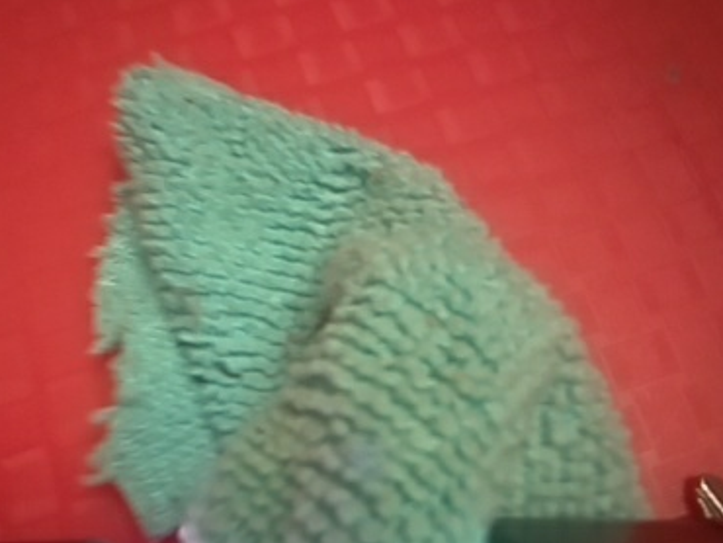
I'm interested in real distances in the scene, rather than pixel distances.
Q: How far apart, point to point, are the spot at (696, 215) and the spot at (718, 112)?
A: roughly 1.9 cm
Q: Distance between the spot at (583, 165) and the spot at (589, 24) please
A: roughly 2.6 cm
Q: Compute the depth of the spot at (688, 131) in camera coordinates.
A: roughly 10.7 cm
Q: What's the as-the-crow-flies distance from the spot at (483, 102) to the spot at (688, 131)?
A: roughly 3.2 cm
